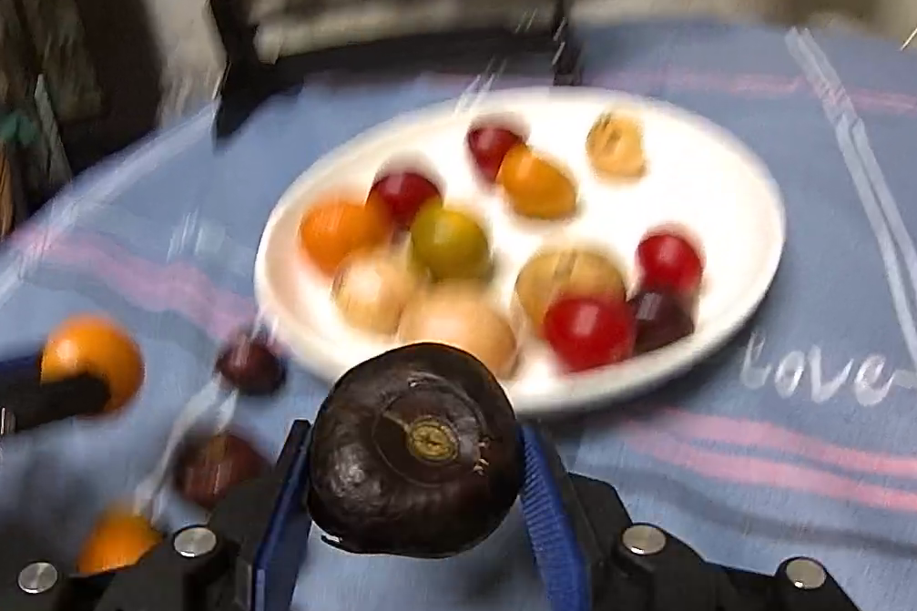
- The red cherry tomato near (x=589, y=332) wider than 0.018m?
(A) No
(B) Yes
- (B) Yes
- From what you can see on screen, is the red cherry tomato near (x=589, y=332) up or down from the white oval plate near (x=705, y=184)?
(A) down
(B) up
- (A) down
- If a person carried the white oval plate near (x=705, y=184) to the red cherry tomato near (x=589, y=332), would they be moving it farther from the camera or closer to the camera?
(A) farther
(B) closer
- (B) closer
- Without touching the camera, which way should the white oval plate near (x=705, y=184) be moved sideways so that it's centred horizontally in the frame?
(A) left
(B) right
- (A) left
